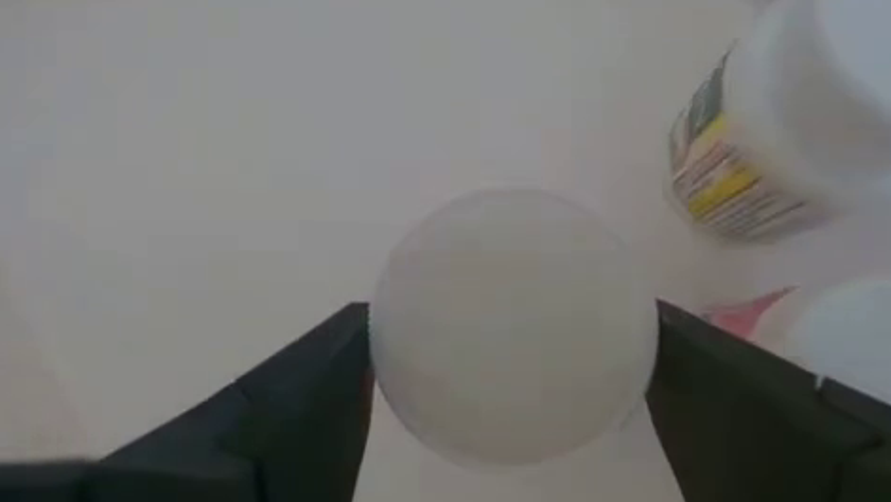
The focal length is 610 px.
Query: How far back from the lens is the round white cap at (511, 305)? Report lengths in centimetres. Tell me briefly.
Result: Looks like 9.1 cm.
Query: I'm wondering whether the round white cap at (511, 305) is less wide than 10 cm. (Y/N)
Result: Y
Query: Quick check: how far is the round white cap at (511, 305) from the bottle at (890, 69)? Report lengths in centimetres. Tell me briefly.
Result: About 7.9 cm, straight-line.
